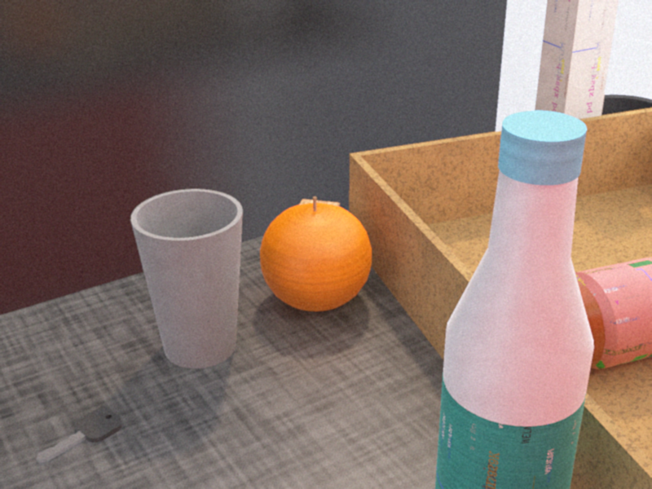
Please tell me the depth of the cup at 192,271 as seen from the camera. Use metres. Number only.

0.53

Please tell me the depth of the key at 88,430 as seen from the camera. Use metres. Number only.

0.52

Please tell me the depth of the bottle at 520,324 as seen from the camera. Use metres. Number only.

0.34

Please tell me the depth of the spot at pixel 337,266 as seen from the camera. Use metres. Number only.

0.59

